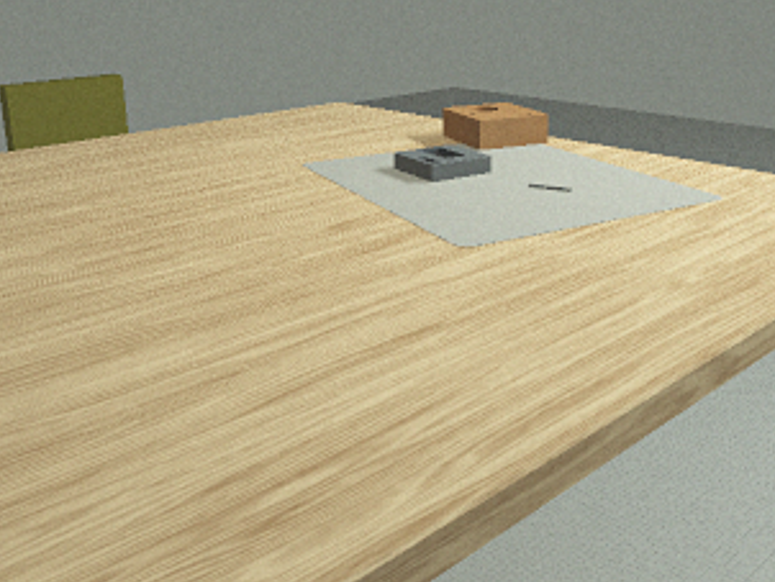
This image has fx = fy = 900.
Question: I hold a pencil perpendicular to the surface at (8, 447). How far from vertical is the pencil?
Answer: 0 degrees.

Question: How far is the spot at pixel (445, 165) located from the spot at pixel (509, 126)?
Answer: 203 mm.

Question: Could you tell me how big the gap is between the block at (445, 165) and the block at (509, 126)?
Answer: 67 mm.

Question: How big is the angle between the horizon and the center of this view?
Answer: 21 degrees.

